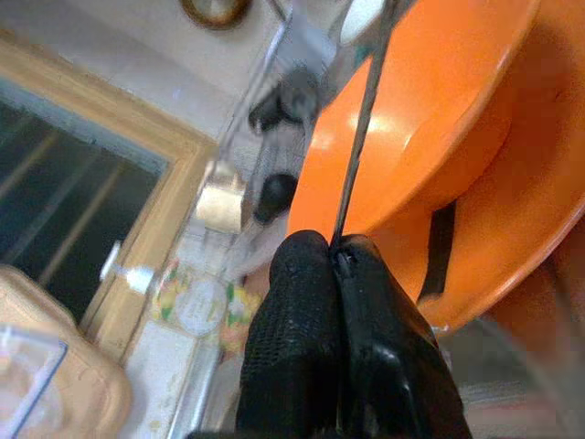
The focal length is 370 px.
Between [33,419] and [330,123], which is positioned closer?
[330,123]

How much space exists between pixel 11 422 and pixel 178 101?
60.7cm

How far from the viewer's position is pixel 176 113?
2.462 ft

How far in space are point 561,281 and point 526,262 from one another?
0.76 inches

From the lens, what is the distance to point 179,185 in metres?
0.68

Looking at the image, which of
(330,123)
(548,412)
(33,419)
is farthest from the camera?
(33,419)

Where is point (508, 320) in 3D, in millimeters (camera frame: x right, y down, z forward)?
(87, 40, 150)

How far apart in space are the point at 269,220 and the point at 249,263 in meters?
0.09

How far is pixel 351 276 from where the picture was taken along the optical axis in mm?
74

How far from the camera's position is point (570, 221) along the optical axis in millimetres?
126

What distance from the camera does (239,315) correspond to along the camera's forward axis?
44.2 centimetres

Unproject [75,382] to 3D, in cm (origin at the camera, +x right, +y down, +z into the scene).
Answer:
(-25.7, 18.6, 42.4)

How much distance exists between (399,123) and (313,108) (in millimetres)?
276

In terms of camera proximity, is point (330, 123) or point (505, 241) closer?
point (505, 241)

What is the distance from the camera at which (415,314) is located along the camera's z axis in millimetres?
67

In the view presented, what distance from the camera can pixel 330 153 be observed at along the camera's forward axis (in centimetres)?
29.8

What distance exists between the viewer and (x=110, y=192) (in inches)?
26.34

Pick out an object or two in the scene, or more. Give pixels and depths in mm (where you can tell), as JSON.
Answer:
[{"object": "orange plate", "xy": [440, 100], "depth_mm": 253}, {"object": "thin dark stick", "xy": [361, 137]}]
